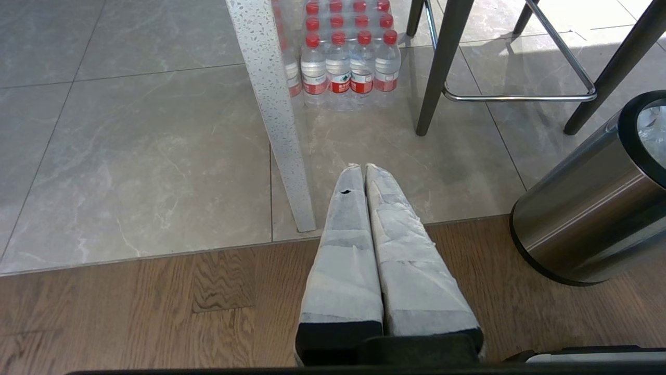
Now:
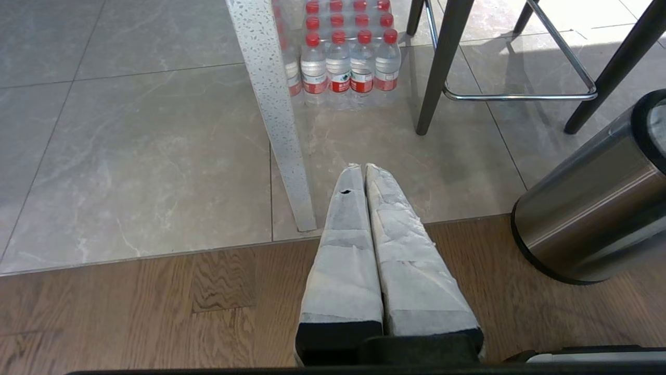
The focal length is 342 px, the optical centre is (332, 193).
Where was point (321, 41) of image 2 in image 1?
[321, 42]
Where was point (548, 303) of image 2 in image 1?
[547, 303]
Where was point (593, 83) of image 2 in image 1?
[592, 84]
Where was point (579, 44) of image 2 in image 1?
[579, 45]
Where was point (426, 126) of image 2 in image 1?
[426, 127]
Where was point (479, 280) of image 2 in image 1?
[478, 281]
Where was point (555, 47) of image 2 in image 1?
[555, 48]
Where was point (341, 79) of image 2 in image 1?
[341, 80]
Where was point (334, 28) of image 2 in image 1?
[334, 29]
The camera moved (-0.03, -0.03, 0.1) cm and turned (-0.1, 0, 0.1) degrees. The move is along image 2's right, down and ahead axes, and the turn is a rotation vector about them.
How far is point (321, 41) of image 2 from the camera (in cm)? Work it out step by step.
Same point in image 1: (321, 42)
Lens distortion: small
With the camera's turn undone = (321, 42) rotated by (0.1, 0, -0.1) degrees = (321, 41)
Disparity in x = 321 - 321 = 0 px, too small to triangulate
Estimated depth: about 79.7 cm
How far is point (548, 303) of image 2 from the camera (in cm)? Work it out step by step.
Same point in image 1: (547, 303)
Lens distortion: small
With the camera's turn undone = (547, 303) rotated by (0.1, 0, -0.1) degrees = (547, 302)
Disparity in x = 547 - 548 = -1 px, too small to triangulate
Estimated depth: about 67.5 cm
